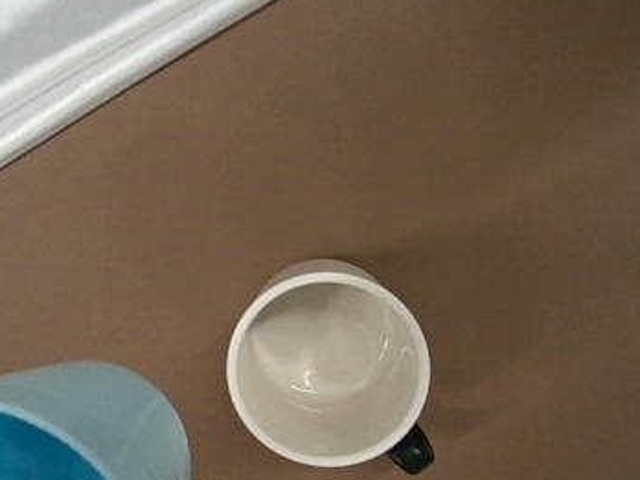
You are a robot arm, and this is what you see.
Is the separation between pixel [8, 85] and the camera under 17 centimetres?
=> No
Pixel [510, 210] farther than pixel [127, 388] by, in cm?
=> ~23.6 centimetres
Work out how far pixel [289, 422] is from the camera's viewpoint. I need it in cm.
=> ~37.6 centimetres
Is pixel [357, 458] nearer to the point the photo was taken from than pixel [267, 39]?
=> Yes
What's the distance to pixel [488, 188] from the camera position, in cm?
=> ~41.1 centimetres
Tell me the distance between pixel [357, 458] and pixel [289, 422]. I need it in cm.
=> ~5.4 centimetres
